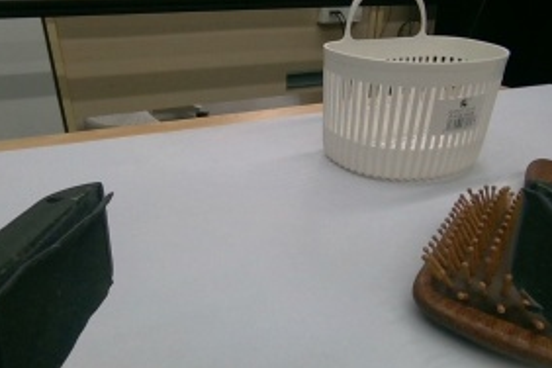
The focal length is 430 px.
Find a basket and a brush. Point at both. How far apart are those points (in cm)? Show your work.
Basket: pixel (410, 89), depth ~ 31.5 cm
Brush: pixel (470, 300), depth ~ 20.1 cm
Gap in the image plane ~ 12.3 cm
Depth gap = 31.5 - 20.1 = 11.4 cm
Straight-line distance = sqrt(gap in the image plane**2 + depth gap**2) = sqrt(12.3**2 + 11.4**2) = 16.8 cm
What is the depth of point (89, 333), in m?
0.207
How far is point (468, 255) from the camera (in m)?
0.213
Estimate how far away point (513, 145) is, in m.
0.436
